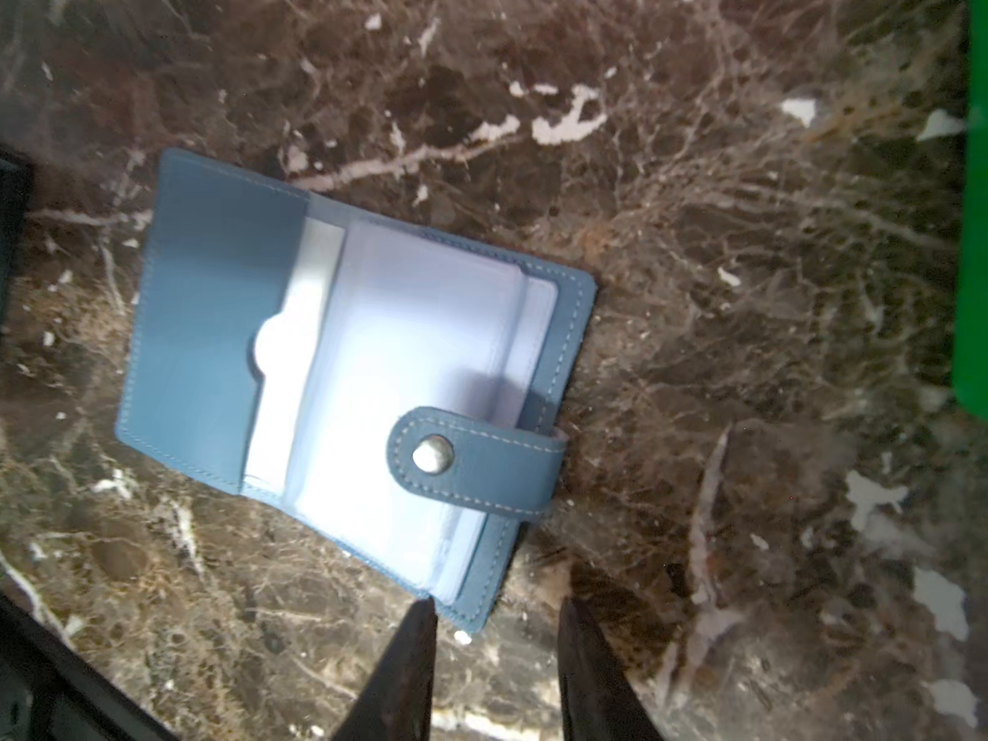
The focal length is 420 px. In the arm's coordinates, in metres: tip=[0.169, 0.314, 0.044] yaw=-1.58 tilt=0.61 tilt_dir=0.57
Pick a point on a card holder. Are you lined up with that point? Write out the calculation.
Card holder: pixel (232, 222)
Going straight down, the gripper lands at: (528, 567)
Offset right in the picture ≈ -0.100 m
Offset up in the picture ≈ 0.106 m
Picture right, in the arm's axes = (cos(yaw), sin(yaw)) = (cos(-1.58), sin(-1.58)) = (-0.009, -1.000)
Picture up, in the arm's axes = (-sin(yaw), cos(yaw)) = (1.000, -0.009)
Move = offset right × picture right + offset up × picture up = -0.100 × (-0.009, -1.000) + 0.106 × (1.000, -0.009) = (0.107, 0.099) m
New position = tip + move = (0.169, 0.314) + (0.107, 0.099) = (0.276, 0.413) m
Distance to move = √(0.107² + 0.099²) = 0.146 m
Lined up (within 0.02 m)? 0.146 ≥ 0.02, so no
